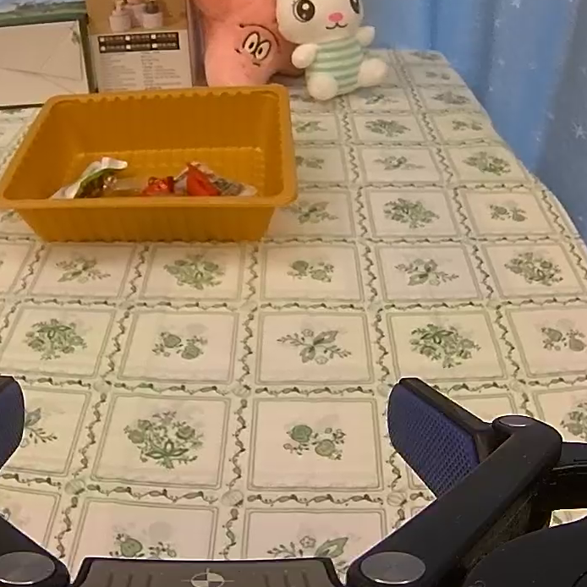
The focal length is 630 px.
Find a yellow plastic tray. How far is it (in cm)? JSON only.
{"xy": [238, 132], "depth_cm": 69.5}
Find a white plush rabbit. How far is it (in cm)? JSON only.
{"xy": [318, 9], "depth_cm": 74.9}
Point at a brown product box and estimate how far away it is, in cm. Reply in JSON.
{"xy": [139, 21], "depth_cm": 79.9}
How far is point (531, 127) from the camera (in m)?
1.016
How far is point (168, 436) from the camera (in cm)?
41.2
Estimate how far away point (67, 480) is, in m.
0.386
